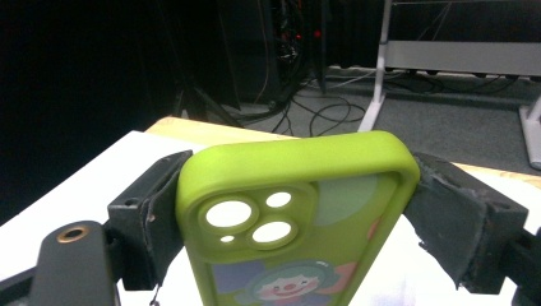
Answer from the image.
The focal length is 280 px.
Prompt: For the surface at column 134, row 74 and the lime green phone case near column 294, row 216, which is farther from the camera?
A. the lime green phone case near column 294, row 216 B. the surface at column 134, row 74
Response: B

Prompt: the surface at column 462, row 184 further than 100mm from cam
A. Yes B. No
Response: B

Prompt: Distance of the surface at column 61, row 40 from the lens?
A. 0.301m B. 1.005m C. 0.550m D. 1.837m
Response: B

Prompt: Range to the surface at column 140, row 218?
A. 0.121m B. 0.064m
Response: B

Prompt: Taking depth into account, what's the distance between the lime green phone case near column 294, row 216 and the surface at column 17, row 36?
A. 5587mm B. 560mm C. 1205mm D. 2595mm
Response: C

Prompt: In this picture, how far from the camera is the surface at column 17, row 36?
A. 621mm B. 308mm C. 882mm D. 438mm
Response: C

